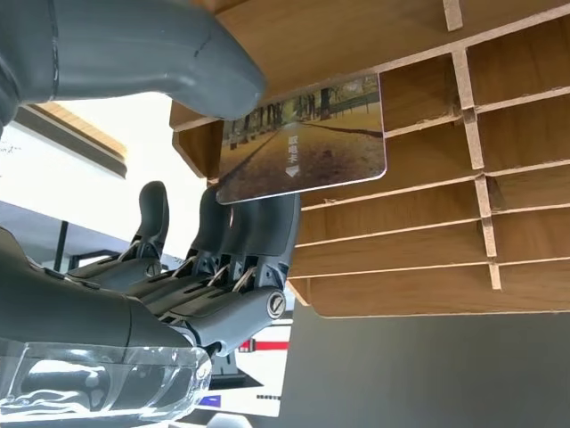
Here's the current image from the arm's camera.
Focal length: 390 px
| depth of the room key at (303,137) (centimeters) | 13 |
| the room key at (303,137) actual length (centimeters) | 6 |
